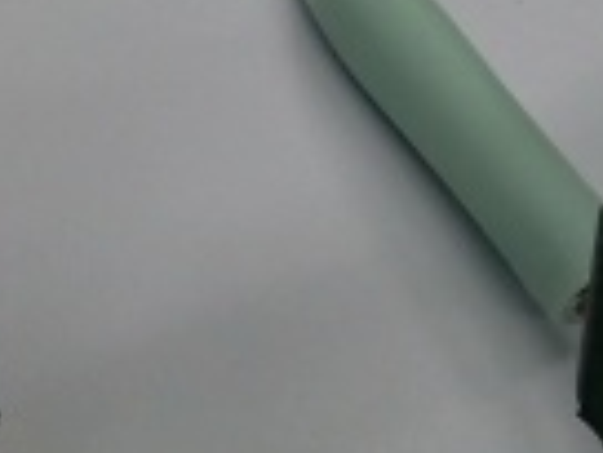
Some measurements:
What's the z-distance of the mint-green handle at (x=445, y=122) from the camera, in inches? 8.3 inches
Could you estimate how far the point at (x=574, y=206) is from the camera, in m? 0.196 meters
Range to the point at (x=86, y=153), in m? 0.209 meters
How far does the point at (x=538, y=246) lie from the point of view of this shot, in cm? 19.5 centimeters
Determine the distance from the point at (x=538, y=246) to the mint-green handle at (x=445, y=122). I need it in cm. 3.4 centimeters
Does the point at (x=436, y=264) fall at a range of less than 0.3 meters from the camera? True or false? true
